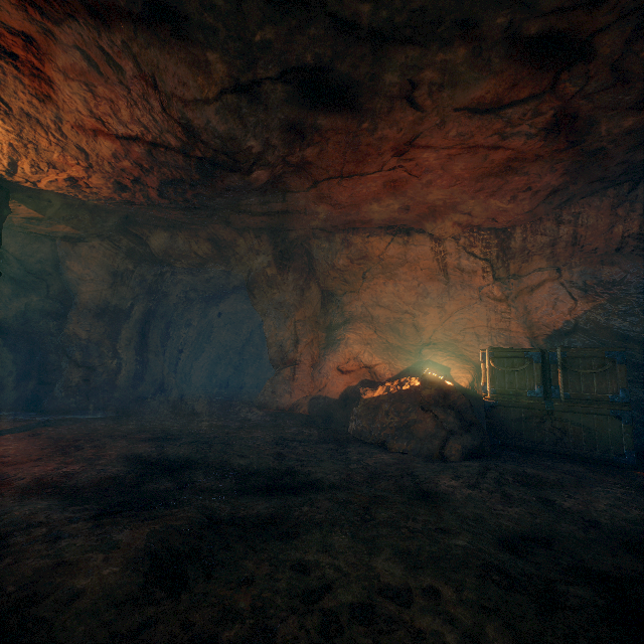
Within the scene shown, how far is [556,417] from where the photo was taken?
5.41 metres

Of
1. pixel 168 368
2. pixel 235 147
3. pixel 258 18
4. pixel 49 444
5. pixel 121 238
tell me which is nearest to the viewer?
pixel 258 18

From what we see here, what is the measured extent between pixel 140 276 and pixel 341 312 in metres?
6.94

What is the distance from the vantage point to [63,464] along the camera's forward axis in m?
4.53

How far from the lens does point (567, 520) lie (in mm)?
3168

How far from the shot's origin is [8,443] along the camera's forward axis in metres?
5.53

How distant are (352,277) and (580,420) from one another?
6.34 m

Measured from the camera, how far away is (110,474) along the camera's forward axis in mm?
4262

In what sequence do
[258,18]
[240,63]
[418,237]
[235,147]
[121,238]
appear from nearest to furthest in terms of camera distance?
[258,18] → [240,63] → [235,147] → [418,237] → [121,238]

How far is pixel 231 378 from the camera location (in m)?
18.2

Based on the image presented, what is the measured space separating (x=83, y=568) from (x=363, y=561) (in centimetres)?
192

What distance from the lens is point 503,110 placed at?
14.0ft

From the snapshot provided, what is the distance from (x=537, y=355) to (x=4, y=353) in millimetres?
14762

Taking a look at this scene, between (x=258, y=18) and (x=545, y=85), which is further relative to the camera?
(x=545, y=85)

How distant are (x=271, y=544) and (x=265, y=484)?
4.99 ft

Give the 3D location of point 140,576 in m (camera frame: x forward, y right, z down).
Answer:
(2.16, -1.22, 1.70)

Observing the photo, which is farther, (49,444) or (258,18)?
(49,444)

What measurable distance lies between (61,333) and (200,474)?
8888mm

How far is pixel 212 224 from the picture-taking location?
8750 mm

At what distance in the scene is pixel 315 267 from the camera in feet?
32.8

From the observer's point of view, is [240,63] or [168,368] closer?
[240,63]

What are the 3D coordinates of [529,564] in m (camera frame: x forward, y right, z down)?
(2.41, 1.56, 1.81)

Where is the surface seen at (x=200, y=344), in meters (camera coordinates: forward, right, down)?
(18.28, -6.88, 1.29)
